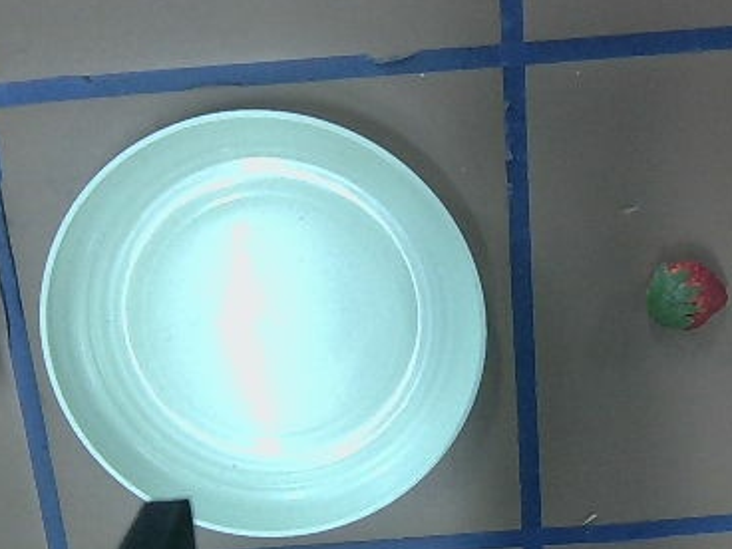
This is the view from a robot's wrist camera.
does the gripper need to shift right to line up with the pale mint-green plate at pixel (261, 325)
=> no
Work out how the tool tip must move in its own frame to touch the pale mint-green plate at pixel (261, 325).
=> left 8.6 centimeters; down 3.3 centimeters; forward 27.0 centimeters
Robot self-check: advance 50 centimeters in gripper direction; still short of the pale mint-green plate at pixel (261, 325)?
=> no
